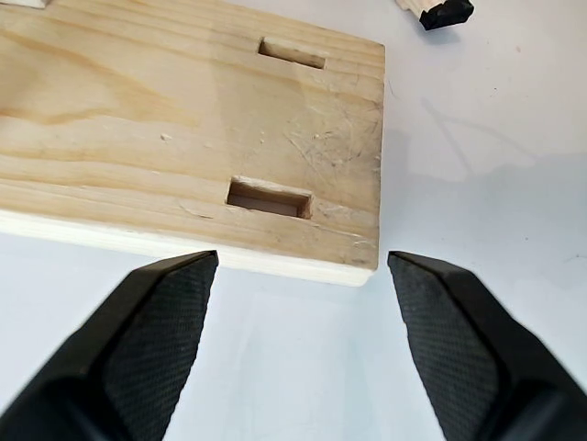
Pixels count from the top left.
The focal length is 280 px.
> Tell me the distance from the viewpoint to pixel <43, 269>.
5 inches
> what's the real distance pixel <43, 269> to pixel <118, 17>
5 inches
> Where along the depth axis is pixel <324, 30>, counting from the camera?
6 inches
